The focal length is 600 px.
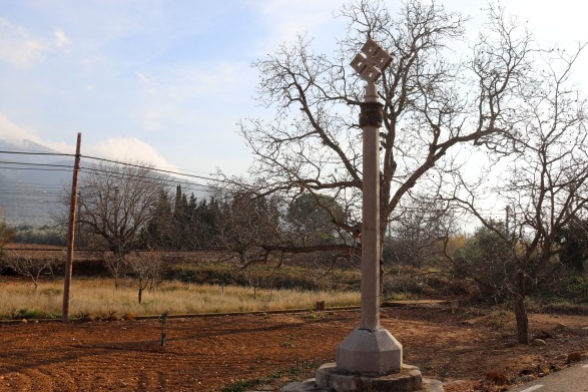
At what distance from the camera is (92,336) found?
50.9 feet

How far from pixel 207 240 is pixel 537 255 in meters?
9.91

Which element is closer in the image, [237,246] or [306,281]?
[237,246]

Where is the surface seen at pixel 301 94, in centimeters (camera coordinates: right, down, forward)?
(26, -360, 2156)

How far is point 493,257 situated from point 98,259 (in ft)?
122

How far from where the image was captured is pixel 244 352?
13.7 metres

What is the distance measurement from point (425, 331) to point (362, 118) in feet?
37.9

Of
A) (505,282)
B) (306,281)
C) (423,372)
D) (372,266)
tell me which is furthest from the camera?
(306,281)

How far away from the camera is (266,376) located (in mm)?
10639

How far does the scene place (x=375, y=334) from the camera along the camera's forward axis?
8019 mm

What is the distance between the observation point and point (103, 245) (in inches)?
2018

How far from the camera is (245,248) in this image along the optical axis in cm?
1962

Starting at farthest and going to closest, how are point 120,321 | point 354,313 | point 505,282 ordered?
point 354,313 > point 120,321 > point 505,282

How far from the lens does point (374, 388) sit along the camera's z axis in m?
7.41

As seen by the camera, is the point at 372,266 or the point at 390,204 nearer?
the point at 372,266

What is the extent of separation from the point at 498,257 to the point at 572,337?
4.16 metres

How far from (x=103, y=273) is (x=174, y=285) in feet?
39.6

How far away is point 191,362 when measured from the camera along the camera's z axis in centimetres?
1224

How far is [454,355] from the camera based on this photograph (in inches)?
509

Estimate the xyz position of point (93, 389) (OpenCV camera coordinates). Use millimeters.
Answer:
(-3234, 3124, 9637)

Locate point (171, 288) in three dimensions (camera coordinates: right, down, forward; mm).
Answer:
(-6816, 5156, 33439)

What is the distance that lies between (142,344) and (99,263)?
33362 mm
